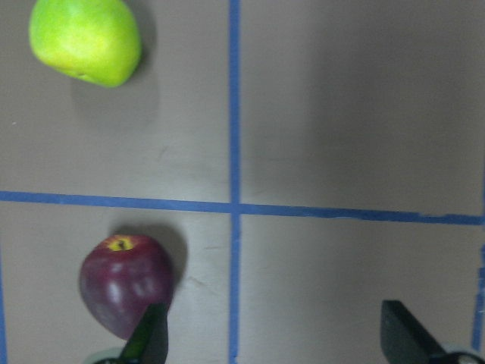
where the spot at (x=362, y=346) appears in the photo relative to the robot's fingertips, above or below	below
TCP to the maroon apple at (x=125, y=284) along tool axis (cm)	12.3
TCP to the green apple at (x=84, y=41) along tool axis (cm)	10.7
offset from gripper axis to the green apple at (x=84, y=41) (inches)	5.0 left / 5.8 up
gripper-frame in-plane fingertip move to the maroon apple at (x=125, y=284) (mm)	111 left / 40 down
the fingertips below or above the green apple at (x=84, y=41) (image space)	below
